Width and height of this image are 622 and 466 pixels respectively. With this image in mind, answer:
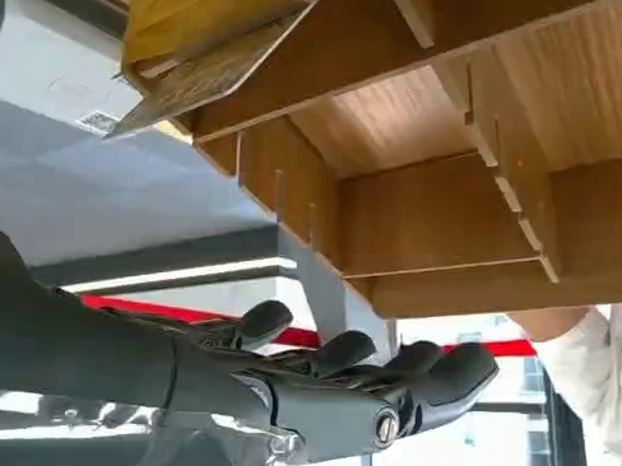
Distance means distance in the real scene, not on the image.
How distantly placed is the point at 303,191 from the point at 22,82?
15.2cm

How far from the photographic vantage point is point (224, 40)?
166 mm

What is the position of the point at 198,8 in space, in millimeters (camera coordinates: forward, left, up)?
(173, 35, 70)

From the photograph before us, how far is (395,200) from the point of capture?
0.850ft

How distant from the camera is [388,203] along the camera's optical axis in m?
0.262

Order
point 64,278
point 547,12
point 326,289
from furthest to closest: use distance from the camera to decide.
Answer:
point 64,278 > point 326,289 > point 547,12

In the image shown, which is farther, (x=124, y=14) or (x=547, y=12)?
(x=124, y=14)

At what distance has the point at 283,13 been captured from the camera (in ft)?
0.493

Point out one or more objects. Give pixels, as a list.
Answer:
- thin card-like sheet (194, 82)

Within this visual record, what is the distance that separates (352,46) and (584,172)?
0.128 metres

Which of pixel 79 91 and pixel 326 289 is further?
pixel 326 289

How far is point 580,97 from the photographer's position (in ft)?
0.665

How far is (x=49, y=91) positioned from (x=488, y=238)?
22.7 cm

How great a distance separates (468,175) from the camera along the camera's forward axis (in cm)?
23.9

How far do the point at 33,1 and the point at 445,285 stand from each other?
0.711 ft

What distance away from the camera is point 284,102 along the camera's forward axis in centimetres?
17.9

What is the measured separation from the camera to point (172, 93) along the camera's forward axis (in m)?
0.152

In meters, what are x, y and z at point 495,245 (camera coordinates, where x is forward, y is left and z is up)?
(0.223, -0.076, -0.005)
